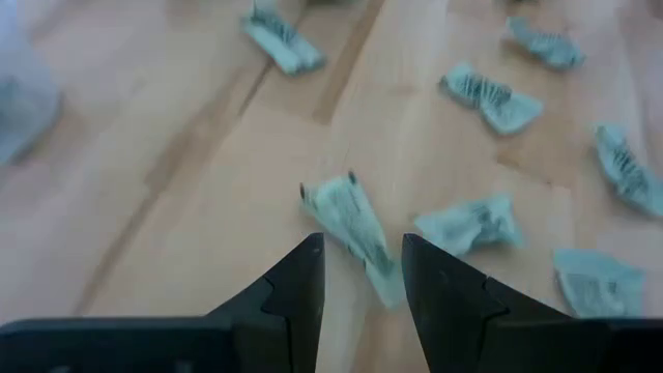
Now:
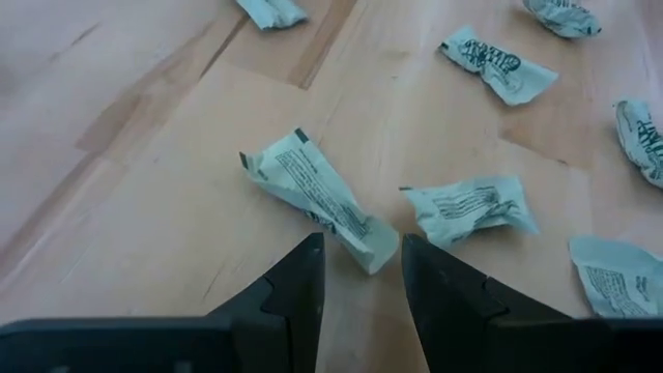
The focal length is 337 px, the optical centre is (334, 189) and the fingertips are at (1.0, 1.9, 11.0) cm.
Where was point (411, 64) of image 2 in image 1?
[416, 99]
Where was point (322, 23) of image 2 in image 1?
[338, 63]
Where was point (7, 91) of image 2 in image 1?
[83, 137]
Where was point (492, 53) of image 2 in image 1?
[486, 86]
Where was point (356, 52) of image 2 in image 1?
[368, 89]
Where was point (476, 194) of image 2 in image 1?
[472, 214]
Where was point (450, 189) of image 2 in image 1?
[452, 212]
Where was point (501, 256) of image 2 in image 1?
[494, 267]
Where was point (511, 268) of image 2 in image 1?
[502, 277]
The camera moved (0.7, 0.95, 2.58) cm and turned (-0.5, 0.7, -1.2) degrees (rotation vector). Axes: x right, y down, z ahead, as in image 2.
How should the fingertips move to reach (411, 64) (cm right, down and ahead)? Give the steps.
In image 1: (416, 99)
Lens distortion: small
Without the rotation = (416, 99) rotated by (0.5, -0.7, 1.2) degrees = (414, 98)
Parallax in y = 98 - 64 = 34 px
Pixels from centre = 98 - 189 = -91 px
Depth = (focal length × move down - pixels from centre × move ahead) / parallax = (337 × 0.95 - (-91) × 2.58) / 34 = (320.15 - (-234.78)) / 34 = 554.93 / 34 = 16.3 cm
Right of the camera = (x - centre x) × depth / focal length = (411 - 334) × 16.3 / 337 = 3.7 cm
Down from the camera = (y - centre y) × depth / focal length = (64 - 189) × 16.3 / 337 = -6.0 cm
From the fingertips = (right, down, depth) - fingertips = (3.7, -6.0, 16.3) - (1.0, 1.9, 11.0) = (2.7, -7.9, 5.3) cm
Between the fingers? no
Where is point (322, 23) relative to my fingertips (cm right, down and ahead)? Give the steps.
In image 1: (338, 63)
Lens distortion: small
Without the rotation = (338, 63) rotated by (0.5, -0.7, 1.2) degrees = (337, 60)
Parallax in y = 60 - 23 = 37 px
Pixels from centre = 60 - 189 = -129 px
Depth = (focal length × move down - pixels from centre × move ahead) / parallax = (337 × 0.95 - (-129) × 2.58) / 37 = (320.15 - (-332.82)) / 37 = 652.97 / 37 = 17.6 cm
Right of the camera = (x - centre x) × depth / focal length = (322 - 334) × 17.6 / 337 = -0.6 cm
Down from the camera = (y - centre y) × depth / focal length = (23 - 189) × 17.6 / 337 = -8.7 cm
From the fingertips = (right, down, depth) - fingertips = (-0.6, -8.7, 17.6) - (1.0, 1.9, 11.0) = (-1.6, -10.6, 6.6) cm
Between the fingers? no
